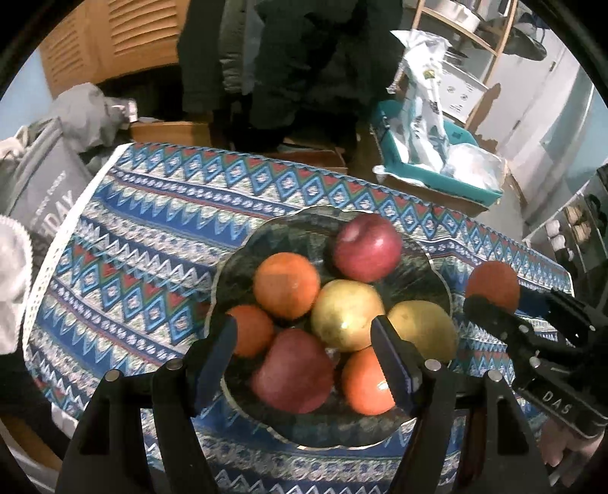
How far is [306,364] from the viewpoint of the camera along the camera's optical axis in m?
0.163

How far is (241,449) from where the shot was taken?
6.30 inches

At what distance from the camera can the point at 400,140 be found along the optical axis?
465 mm

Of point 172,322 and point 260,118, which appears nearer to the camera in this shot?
point 172,322

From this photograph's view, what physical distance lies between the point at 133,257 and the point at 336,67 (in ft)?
1.742

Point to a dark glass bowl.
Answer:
(289,228)

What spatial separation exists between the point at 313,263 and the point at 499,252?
0.341 meters

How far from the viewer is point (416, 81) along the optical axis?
31.1 centimetres

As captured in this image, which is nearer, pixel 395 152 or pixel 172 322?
pixel 172 322

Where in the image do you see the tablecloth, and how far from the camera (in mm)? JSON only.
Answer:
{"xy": [152, 236], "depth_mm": 253}

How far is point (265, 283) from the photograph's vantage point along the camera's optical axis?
207mm

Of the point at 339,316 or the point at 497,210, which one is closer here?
the point at 339,316

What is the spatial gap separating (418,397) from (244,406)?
0.478ft

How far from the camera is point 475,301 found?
117 mm

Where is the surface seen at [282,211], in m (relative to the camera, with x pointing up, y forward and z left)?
(0.056, 0.290, 0.026)

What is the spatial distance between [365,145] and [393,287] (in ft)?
1.323

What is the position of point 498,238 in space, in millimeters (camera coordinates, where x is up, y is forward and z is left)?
(33, 311, -356)

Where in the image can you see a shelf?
(475, 46)

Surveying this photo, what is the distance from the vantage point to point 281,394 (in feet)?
0.505

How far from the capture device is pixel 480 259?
0.958ft
